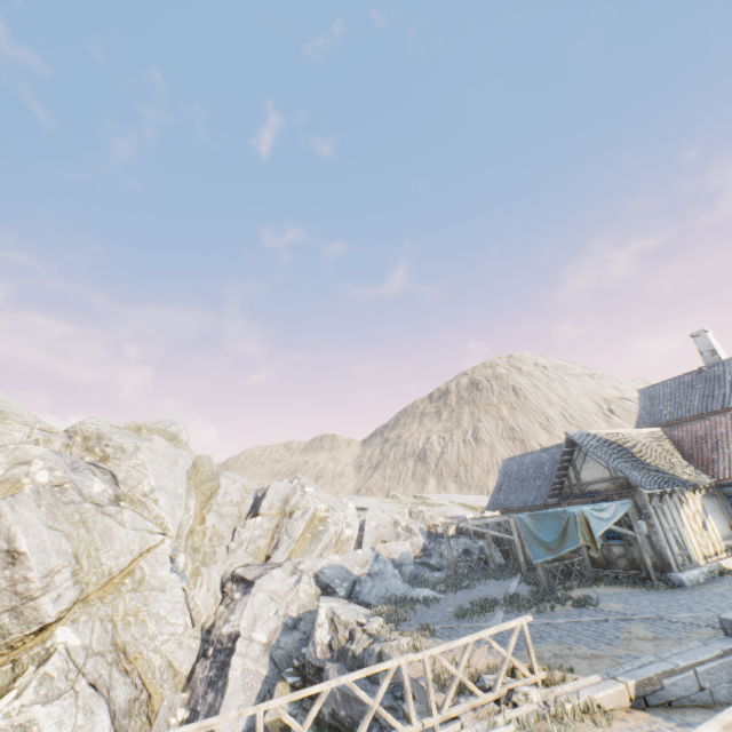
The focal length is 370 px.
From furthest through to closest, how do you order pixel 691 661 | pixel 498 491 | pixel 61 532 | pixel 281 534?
pixel 498 491, pixel 281 534, pixel 61 532, pixel 691 661

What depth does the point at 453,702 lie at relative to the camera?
7691mm

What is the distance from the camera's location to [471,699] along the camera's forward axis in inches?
272

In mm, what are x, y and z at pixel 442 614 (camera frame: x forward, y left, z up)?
(14320, -2976, -9733)

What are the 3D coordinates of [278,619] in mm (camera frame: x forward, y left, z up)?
(16984, 4060, -11756)

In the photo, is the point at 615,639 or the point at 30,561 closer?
the point at 615,639

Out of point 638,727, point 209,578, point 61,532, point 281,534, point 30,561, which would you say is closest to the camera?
point 638,727

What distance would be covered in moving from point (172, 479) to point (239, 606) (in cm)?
850

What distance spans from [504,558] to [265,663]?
16391mm

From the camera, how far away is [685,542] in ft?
49.0

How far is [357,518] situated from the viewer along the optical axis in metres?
25.5

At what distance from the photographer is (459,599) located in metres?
16.3

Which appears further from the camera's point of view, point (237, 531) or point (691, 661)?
point (237, 531)

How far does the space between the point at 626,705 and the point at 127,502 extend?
2144cm

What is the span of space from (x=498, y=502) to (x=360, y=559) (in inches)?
356

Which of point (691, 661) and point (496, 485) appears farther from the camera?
point (496, 485)

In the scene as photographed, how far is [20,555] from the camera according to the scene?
13.9 meters

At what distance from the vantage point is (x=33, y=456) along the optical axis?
56.0 ft

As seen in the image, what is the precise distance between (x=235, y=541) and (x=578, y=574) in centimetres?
1808

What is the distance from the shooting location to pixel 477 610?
1388 centimetres

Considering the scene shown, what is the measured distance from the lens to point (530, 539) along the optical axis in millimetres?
15734

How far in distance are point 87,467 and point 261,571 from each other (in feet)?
34.5

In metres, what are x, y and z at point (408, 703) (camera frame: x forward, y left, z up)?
(6.40, -0.75, -5.91)
